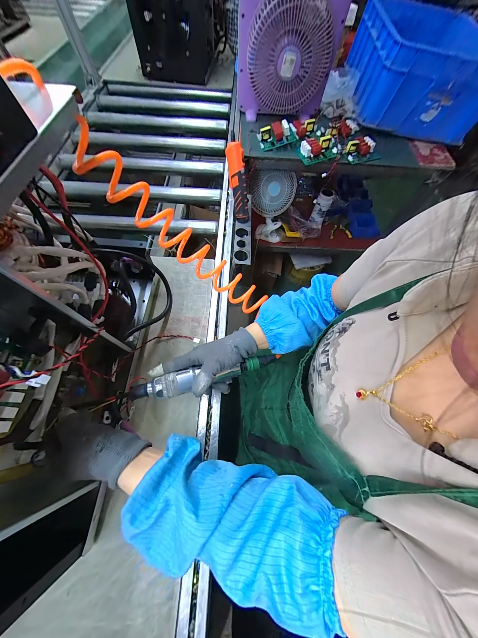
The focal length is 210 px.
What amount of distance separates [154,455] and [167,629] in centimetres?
25.9

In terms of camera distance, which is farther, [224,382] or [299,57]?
[299,57]

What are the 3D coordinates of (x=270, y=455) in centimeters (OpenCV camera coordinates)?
(6.9, 29.5, 44.9)

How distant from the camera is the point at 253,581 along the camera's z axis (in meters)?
0.190

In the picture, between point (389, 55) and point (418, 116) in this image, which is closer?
point (389, 55)

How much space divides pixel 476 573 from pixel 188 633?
39.4 centimetres

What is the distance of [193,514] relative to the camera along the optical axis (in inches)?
8.17

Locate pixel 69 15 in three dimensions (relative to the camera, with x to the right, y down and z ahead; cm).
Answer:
(-61.0, -109.1, 74.7)

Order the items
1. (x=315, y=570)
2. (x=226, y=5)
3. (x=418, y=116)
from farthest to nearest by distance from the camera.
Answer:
1. (x=226, y=5)
2. (x=418, y=116)
3. (x=315, y=570)

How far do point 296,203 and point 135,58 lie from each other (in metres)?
1.158

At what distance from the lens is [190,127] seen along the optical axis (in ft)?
2.765

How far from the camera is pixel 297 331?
354 millimetres

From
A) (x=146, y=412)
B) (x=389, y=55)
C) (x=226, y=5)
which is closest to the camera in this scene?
(x=146, y=412)

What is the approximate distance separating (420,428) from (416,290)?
0.361ft

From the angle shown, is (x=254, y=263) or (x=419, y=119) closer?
(x=419, y=119)

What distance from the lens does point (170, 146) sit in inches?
30.73

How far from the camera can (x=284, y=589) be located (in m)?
0.174

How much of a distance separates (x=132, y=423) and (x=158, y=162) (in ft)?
2.663

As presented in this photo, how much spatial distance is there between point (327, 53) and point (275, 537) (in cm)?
118.8

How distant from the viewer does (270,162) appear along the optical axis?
71.9 centimetres

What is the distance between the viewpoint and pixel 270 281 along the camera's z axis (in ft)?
4.049

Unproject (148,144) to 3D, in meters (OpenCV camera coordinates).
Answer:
(-0.339, -0.653, 0.778)

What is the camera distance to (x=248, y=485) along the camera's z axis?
9.92 inches
